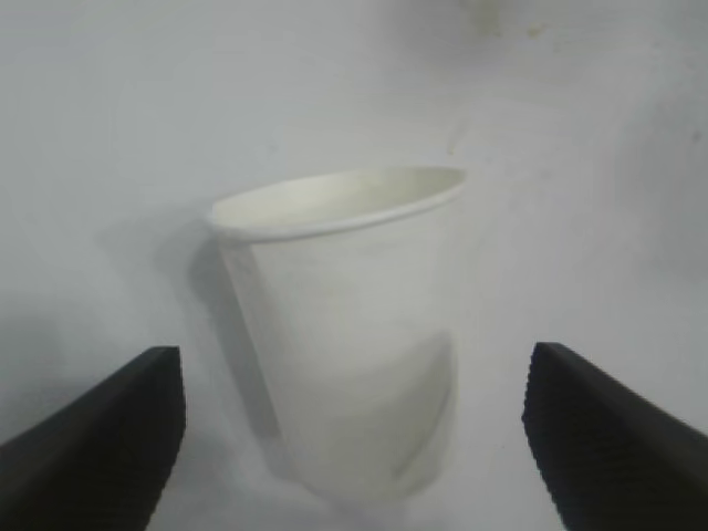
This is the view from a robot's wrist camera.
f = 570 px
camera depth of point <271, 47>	8 in.
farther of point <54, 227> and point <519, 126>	Point <54, 227>.
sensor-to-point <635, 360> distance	8 in.
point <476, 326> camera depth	8 in.
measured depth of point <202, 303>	8 in.
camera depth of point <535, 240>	8 in.
